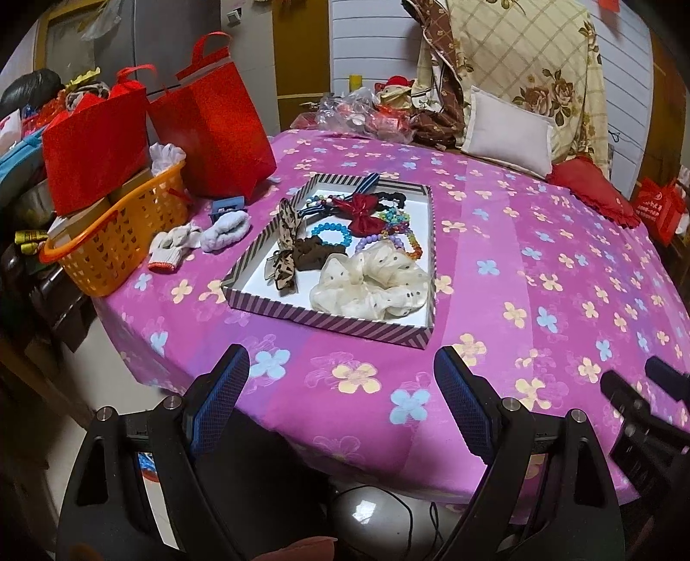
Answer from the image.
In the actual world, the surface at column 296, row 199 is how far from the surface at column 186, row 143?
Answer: 24.6 cm
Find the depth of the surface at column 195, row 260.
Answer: 36.9 cm
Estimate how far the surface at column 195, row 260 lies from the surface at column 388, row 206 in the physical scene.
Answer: 32.8 cm
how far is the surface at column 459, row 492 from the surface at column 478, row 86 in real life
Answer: 136.7 cm
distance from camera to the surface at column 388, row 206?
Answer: 43.5 cm
